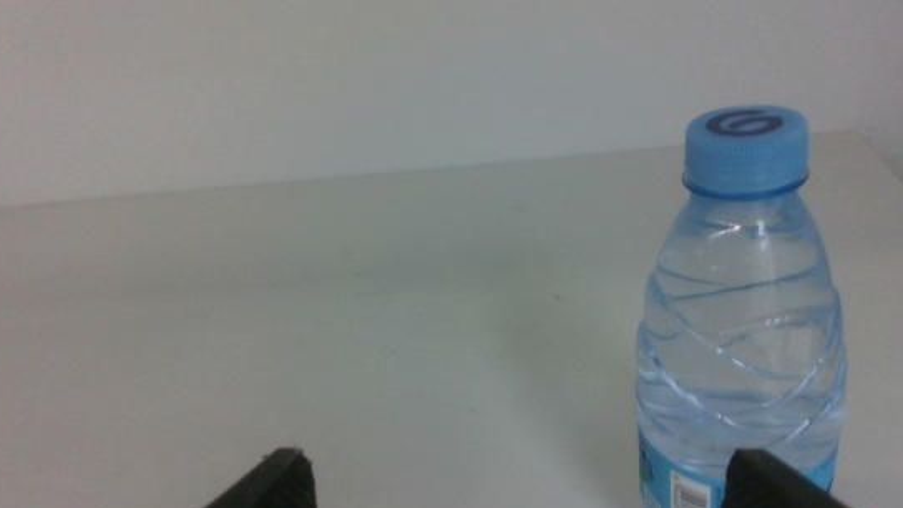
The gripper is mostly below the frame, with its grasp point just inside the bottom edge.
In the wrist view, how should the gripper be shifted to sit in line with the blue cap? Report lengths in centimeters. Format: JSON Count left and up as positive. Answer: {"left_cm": -5.9, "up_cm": 4.2}
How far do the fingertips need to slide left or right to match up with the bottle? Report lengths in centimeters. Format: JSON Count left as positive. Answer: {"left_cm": -6.6}
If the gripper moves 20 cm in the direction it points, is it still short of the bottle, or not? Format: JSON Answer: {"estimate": false}
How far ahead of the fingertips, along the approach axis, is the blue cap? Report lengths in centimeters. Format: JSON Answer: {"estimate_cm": 8.8}
